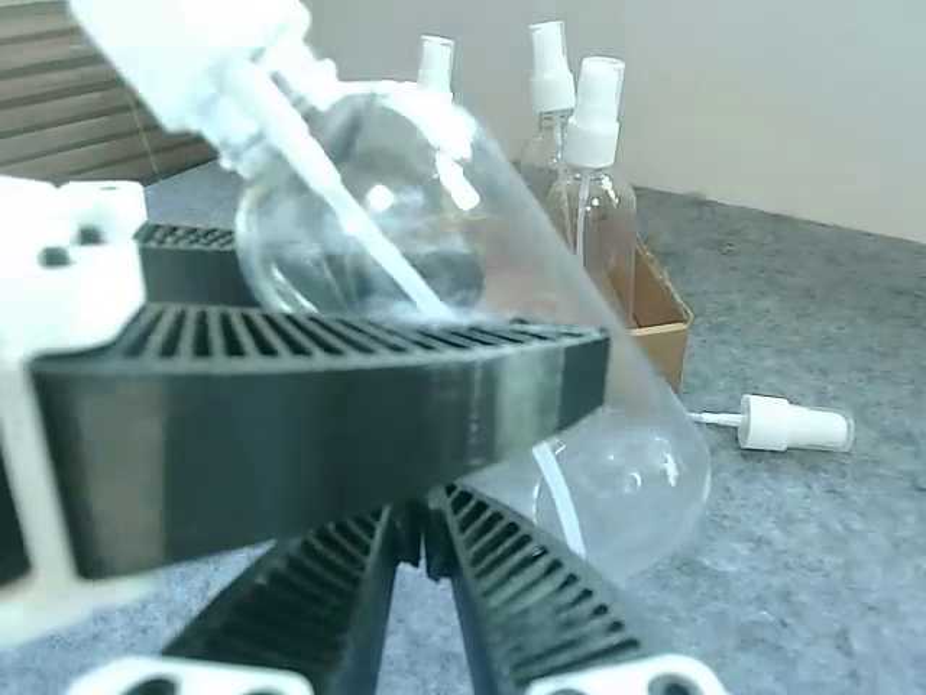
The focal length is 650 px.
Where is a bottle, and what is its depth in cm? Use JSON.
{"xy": [593, 201], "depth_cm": 28.5}
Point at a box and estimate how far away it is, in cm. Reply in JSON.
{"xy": [660, 312], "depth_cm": 30.7}
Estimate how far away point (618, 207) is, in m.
0.287
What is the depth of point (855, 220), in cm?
41.8
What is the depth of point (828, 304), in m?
0.355
